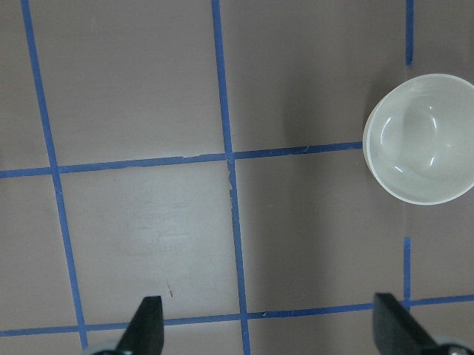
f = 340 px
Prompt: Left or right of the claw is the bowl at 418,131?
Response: Right

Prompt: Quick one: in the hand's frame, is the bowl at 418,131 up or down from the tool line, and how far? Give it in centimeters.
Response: 8.7 centimeters up

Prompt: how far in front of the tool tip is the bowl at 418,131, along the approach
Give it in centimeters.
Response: 31.0 centimeters

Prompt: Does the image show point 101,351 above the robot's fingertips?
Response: No

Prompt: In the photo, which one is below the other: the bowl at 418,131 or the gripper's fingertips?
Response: The gripper's fingertips

